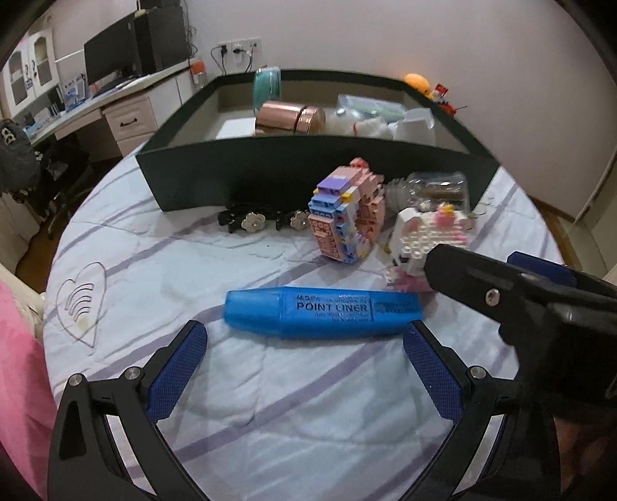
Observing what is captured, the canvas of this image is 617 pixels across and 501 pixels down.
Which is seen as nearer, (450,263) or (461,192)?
(450,263)

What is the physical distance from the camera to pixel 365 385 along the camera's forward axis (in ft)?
0.323

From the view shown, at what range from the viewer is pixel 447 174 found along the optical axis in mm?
137

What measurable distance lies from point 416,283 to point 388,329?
0.031 metres

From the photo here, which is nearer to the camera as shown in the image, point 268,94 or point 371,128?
point 371,128

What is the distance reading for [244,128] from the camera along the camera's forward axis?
0.198 metres

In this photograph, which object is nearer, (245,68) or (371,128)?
(371,128)

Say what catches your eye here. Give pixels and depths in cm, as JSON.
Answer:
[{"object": "striped round bedspread", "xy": [292, 404], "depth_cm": 9.3}, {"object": "dark open box", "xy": [269, 173], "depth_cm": 14.7}]

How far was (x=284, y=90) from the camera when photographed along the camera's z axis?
28.1 cm

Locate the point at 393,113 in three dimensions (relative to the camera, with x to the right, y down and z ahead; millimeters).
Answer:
(100, -156, 217)

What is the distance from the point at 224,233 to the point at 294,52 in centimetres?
132.0

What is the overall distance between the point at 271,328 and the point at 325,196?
0.234 feet

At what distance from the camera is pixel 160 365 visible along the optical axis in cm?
7.0

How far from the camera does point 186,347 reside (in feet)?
0.287

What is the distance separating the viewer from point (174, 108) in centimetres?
88.3

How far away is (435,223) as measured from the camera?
100 millimetres

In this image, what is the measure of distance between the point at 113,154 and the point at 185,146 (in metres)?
2.206

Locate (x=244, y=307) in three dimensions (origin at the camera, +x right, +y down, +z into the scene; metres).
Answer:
(-0.028, 0.026, 0.109)
